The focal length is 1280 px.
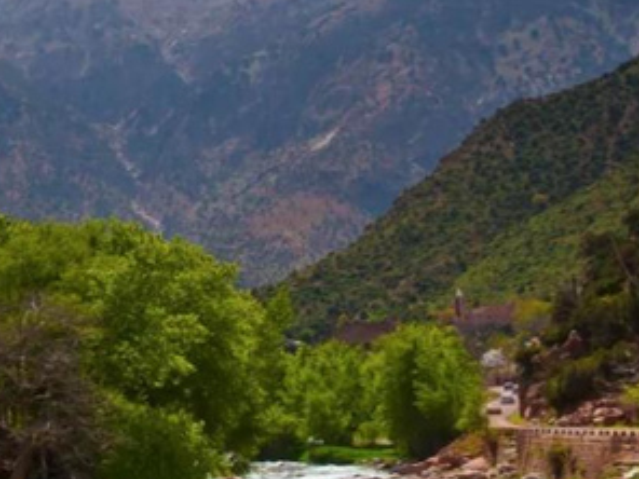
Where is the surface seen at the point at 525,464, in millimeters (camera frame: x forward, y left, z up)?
(67459, -10233, -11416)

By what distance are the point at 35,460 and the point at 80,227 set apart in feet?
65.2

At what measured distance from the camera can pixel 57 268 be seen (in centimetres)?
5506

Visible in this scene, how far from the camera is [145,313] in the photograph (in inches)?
2035

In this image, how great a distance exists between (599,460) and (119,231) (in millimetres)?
26176

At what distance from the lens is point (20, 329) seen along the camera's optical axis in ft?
153

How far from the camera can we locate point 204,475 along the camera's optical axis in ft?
162

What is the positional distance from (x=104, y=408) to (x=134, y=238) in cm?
1811

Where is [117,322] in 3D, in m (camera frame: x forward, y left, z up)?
(51.33, 8.15, -3.37)

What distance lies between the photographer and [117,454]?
46278 mm

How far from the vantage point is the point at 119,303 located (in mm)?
51667

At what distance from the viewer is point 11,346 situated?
46117mm

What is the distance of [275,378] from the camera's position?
262 ft

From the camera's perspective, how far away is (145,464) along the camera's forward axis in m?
46.9

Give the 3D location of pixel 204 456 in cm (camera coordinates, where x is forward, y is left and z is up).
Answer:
(4873, 441, -825)
